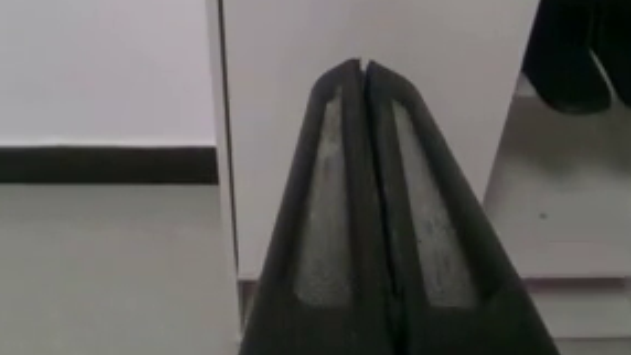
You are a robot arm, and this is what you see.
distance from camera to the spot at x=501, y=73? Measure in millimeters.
592
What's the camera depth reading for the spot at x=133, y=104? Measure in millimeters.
945
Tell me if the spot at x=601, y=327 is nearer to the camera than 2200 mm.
yes
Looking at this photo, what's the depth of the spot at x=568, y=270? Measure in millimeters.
819
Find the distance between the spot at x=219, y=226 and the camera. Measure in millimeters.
1000
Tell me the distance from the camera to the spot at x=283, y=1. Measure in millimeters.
522
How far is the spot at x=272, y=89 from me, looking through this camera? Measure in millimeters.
582
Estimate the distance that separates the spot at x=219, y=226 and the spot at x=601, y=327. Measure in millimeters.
506
